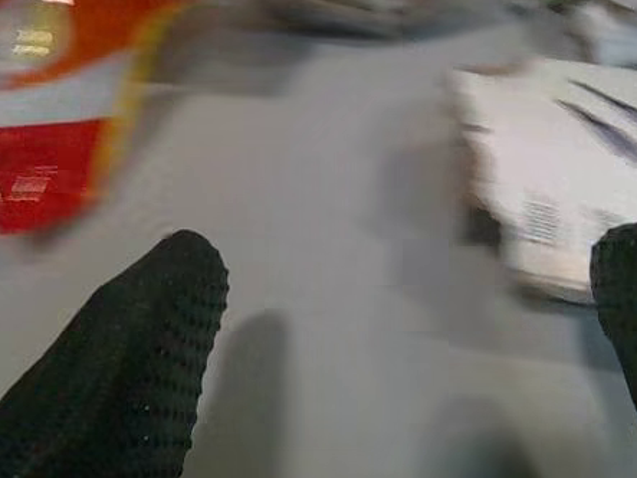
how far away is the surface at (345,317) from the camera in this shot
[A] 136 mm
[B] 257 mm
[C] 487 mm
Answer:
A
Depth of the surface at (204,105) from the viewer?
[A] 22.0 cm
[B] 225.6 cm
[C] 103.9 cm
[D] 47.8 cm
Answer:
A
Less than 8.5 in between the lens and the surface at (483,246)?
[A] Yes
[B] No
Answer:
A
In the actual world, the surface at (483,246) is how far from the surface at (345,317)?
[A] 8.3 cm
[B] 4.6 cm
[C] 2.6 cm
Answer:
B
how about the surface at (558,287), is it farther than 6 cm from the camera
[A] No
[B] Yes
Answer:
B
